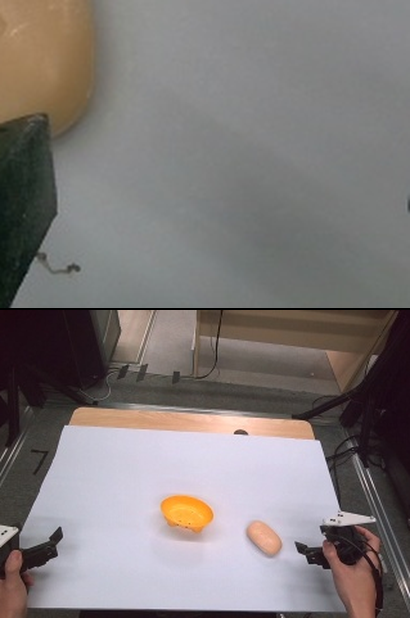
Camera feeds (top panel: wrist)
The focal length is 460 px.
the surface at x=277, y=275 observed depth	14.3 centimetres
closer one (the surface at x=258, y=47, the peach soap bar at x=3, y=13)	the peach soap bar at x=3, y=13
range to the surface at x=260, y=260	14.4 centimetres
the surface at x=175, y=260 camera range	14.4 centimetres
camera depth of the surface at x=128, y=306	14.1 centimetres
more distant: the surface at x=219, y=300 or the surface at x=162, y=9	the surface at x=162, y=9
